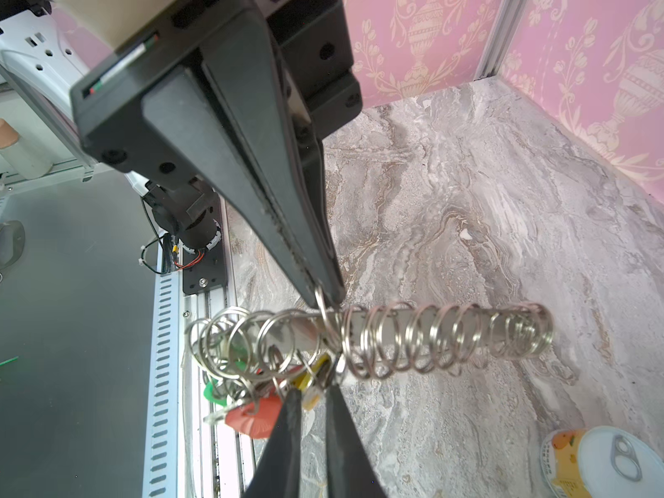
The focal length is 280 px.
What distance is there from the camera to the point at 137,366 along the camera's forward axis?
0.382 meters

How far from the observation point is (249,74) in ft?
0.257

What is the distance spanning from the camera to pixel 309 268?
0.084 m

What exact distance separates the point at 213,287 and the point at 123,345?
0.488ft

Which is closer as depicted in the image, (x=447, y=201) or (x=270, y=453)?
(x=270, y=453)

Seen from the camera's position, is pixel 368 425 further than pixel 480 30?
No

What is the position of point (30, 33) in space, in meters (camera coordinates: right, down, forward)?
(-0.319, -0.213, 0.267)

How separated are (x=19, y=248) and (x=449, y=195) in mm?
808

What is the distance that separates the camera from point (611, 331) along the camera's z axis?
15.76 inches

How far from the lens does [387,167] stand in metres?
0.572

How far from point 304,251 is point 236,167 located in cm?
3.1

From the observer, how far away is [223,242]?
1.575 ft

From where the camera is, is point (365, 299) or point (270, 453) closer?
point (270, 453)

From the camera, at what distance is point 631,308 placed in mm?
417

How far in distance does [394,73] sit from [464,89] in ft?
0.570

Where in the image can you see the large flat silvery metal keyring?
(398, 334)

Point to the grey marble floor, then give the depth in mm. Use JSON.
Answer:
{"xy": [515, 194], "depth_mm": 527}

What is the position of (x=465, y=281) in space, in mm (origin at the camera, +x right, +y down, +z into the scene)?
(199, 45, 442)

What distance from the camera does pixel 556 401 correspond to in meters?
0.360
